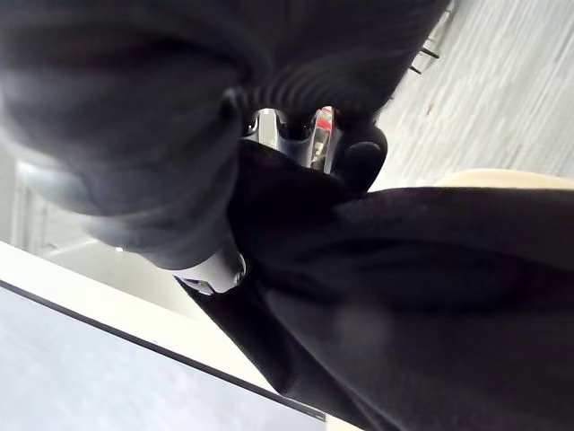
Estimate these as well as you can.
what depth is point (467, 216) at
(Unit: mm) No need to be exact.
The depth is 71 millimeters.
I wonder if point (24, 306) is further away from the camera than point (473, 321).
yes
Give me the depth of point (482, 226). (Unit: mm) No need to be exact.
Roughly 70 millimeters from the viewpoint.
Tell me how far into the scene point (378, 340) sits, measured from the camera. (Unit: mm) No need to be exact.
83 millimeters or so.
